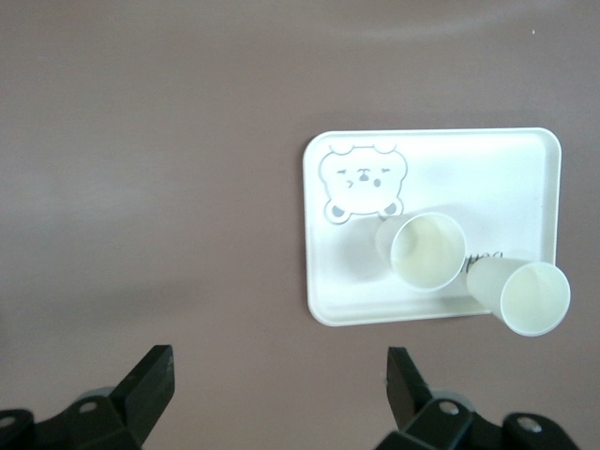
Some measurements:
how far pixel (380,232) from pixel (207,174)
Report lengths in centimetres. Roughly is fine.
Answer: 20cm
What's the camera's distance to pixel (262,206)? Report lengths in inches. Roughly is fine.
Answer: 16in
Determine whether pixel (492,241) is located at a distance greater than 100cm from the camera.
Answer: no
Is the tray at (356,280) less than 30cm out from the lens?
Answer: no
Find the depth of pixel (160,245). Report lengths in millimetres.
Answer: 403mm
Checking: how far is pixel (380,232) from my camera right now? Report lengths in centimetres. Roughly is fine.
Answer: 42cm
